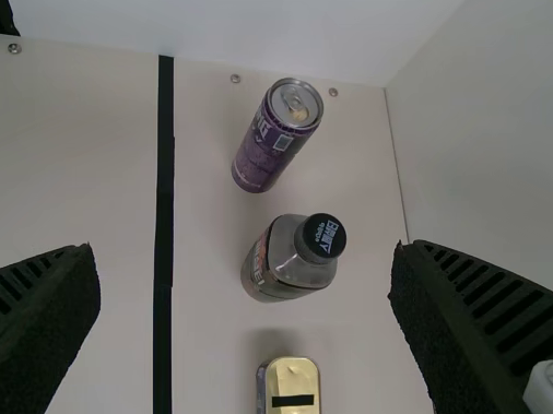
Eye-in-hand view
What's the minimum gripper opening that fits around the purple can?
0.051 m.
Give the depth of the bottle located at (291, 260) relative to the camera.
0.360 m.
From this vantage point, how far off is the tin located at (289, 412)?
0.408 m.
